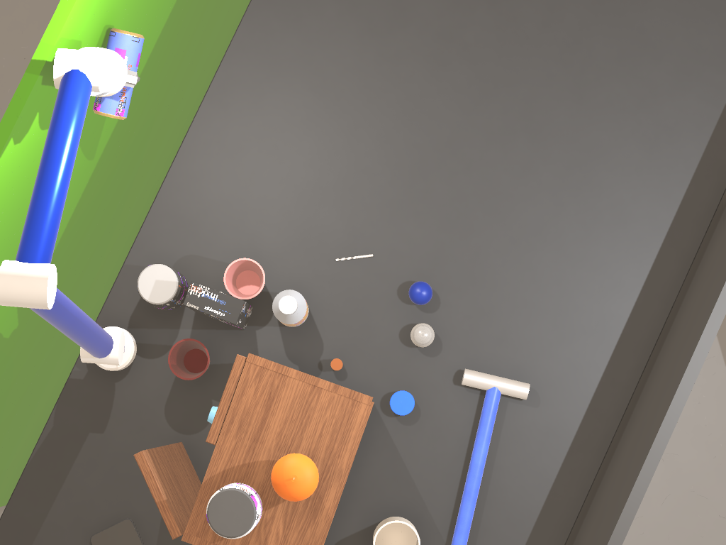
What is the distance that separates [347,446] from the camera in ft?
6.865

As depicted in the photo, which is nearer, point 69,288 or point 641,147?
point 641,147

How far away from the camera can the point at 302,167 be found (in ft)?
8.486

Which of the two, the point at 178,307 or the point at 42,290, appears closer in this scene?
the point at 42,290

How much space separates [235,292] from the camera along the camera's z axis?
2520mm

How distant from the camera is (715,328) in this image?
2290 mm

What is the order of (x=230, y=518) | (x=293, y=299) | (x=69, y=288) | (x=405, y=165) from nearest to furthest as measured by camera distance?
(x=230, y=518) → (x=293, y=299) → (x=405, y=165) → (x=69, y=288)

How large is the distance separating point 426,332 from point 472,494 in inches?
10.85

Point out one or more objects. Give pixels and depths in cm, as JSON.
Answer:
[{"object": "hammer", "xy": [482, 441], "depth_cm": 252.2}]

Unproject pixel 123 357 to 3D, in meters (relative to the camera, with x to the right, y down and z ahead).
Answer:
(-0.385, 0.136, 2.460)

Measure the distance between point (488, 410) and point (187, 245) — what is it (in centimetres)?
57.4

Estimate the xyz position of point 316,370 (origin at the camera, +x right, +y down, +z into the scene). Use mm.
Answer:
(-78, 164, 2558)

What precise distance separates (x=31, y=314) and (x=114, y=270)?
56.0 centimetres

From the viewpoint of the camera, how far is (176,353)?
8.175 ft

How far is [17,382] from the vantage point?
113.45 inches

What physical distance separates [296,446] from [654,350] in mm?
807

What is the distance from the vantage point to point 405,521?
246.3 cm

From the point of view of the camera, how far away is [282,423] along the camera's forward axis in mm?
2095
